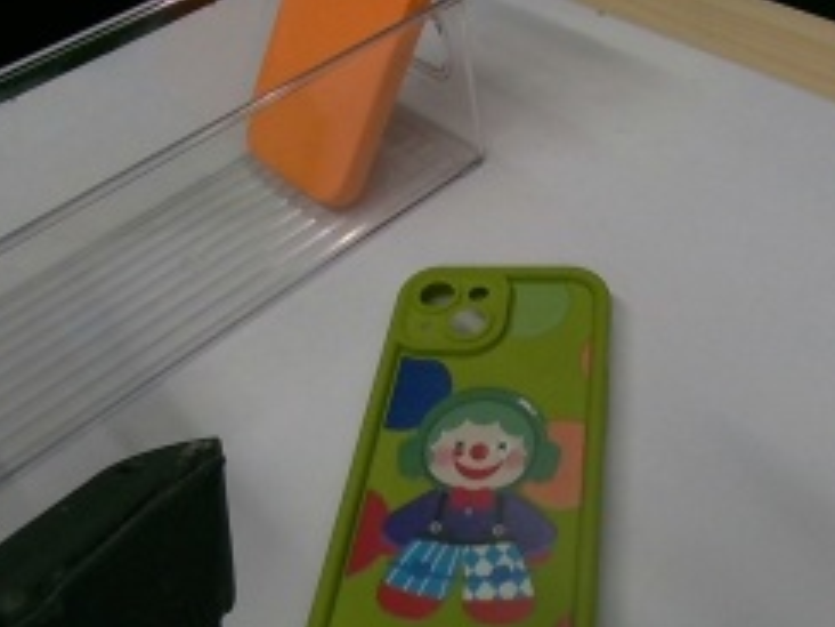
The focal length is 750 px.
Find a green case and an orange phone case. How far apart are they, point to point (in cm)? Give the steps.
Green case: at (453, 615), depth ≈ 19.5 cm
Orange phone case: at (316, 128), depth ≈ 30.8 cm
Gap across the image ≈ 18.3 cm
Depth gap = 30.8 − 19.5 = 11.3 cm
Straight-line distance = √(gap across the image² + depth gap²) = √(18.3² + 11.3²) = 21.5 cm
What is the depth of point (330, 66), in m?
0.249
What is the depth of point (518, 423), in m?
0.229
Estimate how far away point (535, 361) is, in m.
0.242
